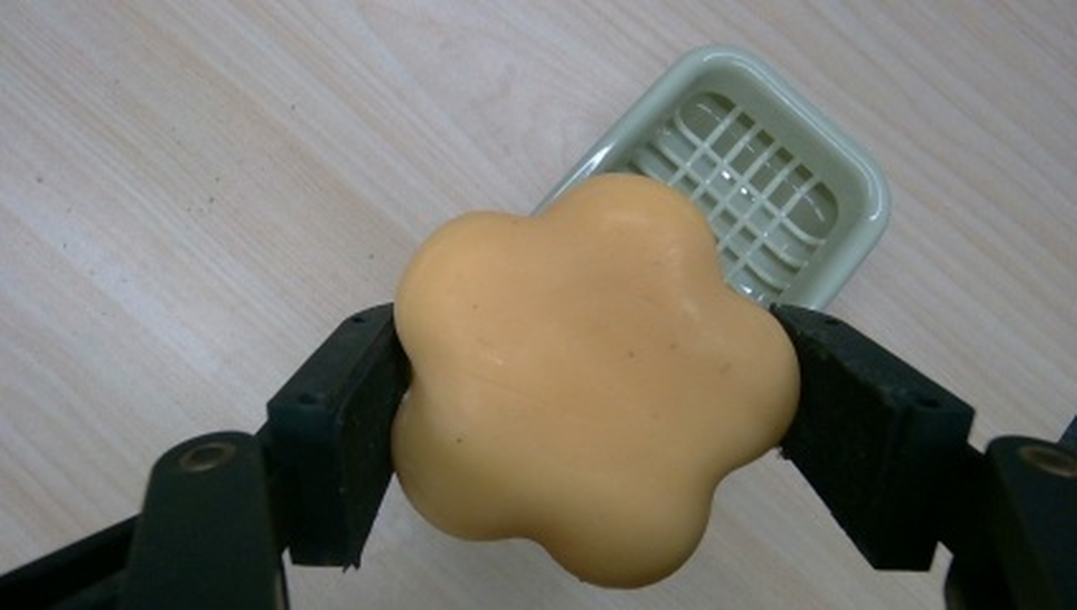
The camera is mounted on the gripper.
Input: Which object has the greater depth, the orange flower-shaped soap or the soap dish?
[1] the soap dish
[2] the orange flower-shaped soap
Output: 1
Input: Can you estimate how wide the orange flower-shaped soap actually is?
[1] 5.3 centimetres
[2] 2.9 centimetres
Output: 1
